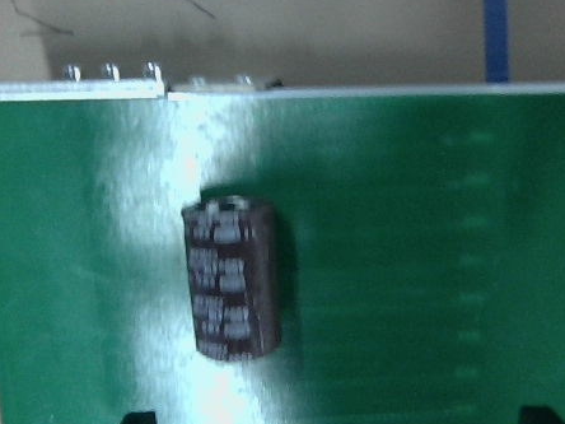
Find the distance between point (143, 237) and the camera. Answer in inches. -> 8.4
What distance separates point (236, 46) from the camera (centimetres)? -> 26.2
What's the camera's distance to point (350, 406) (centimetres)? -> 22.6
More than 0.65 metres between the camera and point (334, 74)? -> No.
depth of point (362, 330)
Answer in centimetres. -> 21.9
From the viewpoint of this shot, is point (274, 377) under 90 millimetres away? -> No.
